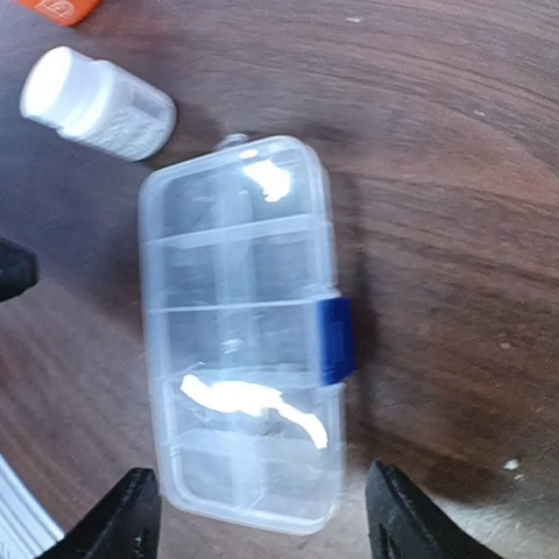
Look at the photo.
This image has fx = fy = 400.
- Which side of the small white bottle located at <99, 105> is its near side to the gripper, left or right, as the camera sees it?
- Right
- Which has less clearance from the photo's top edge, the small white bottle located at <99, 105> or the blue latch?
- The small white bottle
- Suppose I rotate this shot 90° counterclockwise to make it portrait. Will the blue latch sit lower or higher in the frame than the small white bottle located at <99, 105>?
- Higher
